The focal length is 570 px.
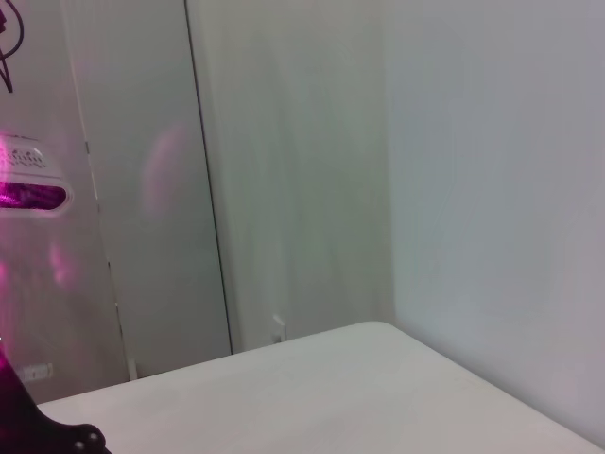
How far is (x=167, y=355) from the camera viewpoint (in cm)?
208.0

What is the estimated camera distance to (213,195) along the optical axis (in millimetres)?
1965

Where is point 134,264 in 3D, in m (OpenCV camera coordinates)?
(-0.594, 0.122, 1.962)

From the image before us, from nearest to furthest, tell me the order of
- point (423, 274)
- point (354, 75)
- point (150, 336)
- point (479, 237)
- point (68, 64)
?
1. point (479, 237)
2. point (423, 274)
3. point (354, 75)
4. point (68, 64)
5. point (150, 336)

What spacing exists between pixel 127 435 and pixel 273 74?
37.55 inches

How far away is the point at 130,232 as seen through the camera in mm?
1929

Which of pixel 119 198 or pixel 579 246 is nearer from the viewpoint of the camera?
pixel 579 246

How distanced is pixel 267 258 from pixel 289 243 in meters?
0.19

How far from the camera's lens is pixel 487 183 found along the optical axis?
0.59 meters

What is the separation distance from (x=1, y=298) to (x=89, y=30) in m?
0.87

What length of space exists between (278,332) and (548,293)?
115.3cm

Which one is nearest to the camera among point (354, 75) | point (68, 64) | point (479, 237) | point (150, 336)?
point (479, 237)

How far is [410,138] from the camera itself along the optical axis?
695mm

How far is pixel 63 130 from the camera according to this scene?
5.789ft

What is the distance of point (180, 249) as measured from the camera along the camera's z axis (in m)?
2.01

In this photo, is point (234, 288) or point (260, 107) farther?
point (234, 288)

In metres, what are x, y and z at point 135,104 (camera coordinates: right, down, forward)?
(-0.548, -0.393, 1.823)

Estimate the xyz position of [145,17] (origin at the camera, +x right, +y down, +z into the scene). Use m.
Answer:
(-0.500, -0.645, 1.765)

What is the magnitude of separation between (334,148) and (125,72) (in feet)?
3.15

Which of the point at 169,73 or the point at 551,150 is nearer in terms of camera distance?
the point at 551,150

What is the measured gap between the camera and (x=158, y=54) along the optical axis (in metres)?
1.81

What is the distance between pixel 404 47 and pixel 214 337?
1.64m

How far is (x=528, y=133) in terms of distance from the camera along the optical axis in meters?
0.53
